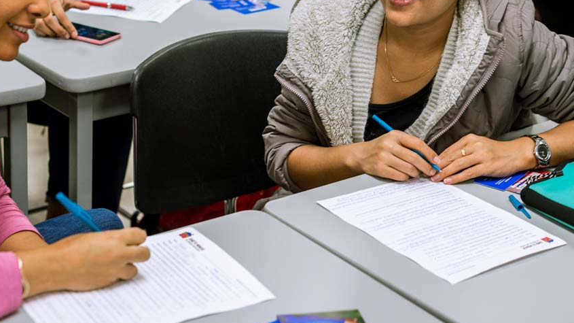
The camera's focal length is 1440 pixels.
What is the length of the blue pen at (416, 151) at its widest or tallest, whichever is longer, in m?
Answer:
Approx. 0.127 m.
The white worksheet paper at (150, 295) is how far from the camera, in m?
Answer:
Approx. 1.713 m.
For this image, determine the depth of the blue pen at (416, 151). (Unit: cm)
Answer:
Approx. 202.9 cm.
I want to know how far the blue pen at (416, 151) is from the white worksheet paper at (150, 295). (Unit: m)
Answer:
Approx. 0.498 m.
